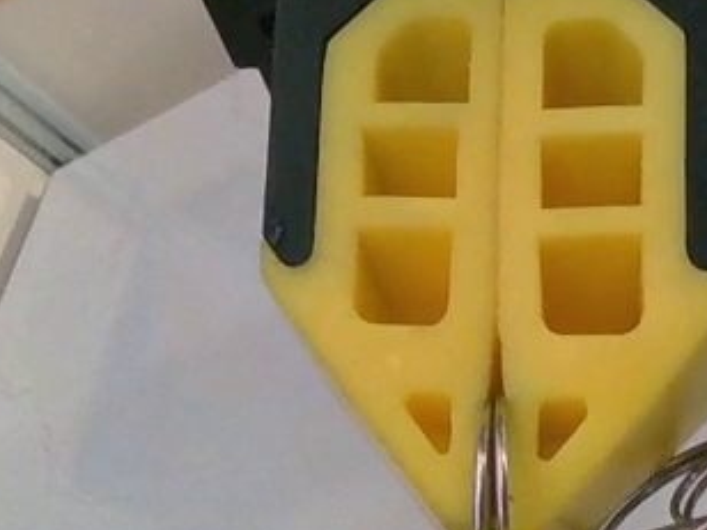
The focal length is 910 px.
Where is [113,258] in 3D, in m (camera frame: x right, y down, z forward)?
(-0.162, -0.005, 0.647)

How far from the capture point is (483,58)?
0.326 ft

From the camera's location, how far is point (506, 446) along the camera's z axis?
89mm

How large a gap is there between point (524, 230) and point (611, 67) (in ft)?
0.07

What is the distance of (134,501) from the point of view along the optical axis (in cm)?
47.6

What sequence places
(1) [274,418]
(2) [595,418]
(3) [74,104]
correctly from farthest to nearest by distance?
(3) [74,104], (1) [274,418], (2) [595,418]

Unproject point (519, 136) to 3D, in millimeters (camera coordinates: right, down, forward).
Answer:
(18, -14, 95)

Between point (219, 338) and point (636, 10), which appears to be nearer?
point (636, 10)

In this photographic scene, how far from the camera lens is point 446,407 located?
0.09 metres

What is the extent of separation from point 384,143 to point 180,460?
0.40 meters

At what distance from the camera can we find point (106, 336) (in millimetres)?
588

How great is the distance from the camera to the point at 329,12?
106mm

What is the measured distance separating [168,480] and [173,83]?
0.43 m

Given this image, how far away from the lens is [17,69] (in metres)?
0.81

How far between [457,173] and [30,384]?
563 mm

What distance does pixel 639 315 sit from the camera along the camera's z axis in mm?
92

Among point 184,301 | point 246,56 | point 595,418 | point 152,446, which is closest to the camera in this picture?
point 595,418

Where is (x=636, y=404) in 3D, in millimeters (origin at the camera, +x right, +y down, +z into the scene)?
(28, 14, 87)

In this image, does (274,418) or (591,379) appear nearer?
(591,379)

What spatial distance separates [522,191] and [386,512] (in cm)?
29.6

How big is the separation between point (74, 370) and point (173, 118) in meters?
0.23

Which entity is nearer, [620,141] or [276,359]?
[620,141]

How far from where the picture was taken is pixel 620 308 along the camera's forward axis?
99 millimetres
